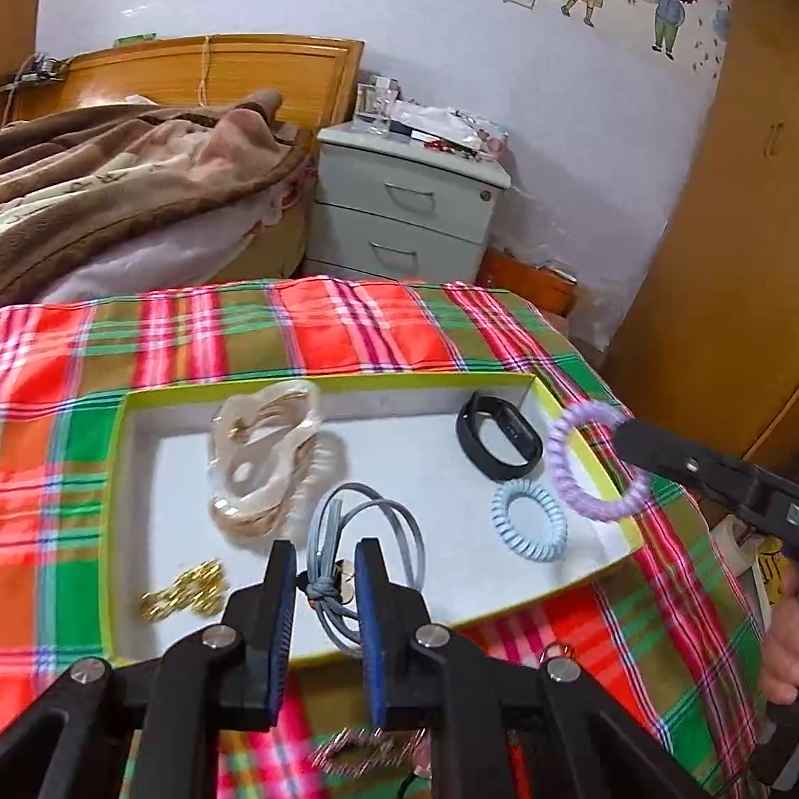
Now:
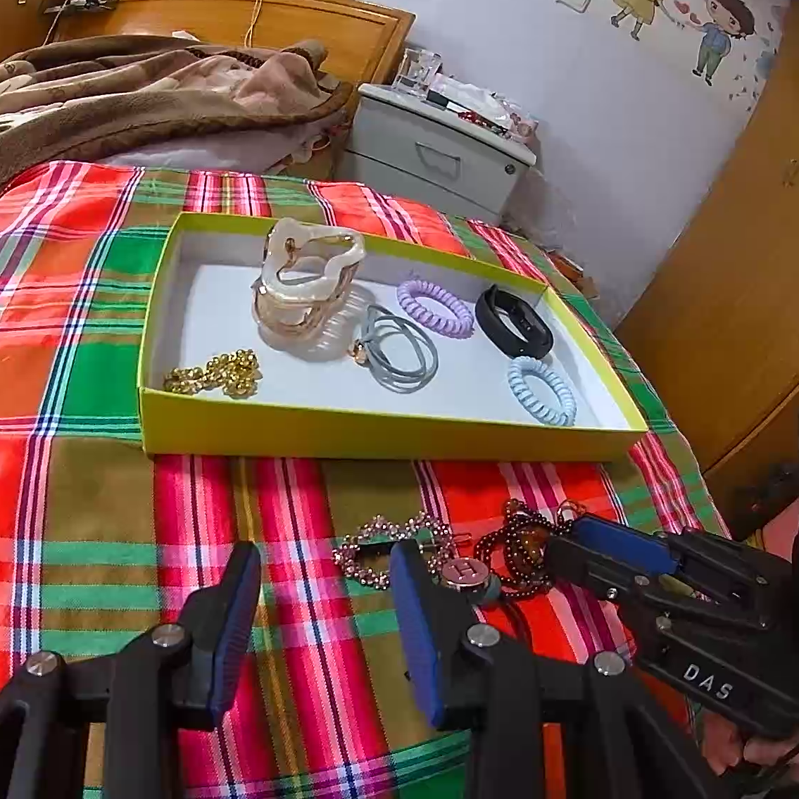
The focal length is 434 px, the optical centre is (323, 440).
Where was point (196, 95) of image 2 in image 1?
[151, 177]
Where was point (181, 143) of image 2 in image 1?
[140, 241]
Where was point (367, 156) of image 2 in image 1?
[337, 205]
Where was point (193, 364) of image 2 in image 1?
[162, 583]
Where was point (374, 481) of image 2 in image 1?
[348, 679]
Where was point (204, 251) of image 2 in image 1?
[161, 422]
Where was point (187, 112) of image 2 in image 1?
[142, 203]
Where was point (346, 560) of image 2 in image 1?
[324, 761]
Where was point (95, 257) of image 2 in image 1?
[55, 444]
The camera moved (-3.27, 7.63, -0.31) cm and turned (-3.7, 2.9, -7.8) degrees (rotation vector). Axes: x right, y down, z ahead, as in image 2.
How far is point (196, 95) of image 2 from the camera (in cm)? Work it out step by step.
Same point in image 1: (151, 177)
Lens distortion: too large to triangulate
Depth ≈ 48.2 cm
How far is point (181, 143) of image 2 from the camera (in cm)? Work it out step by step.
Same point in image 1: (140, 241)
Lens distortion: too large to triangulate
Depth ≈ 44.6 cm
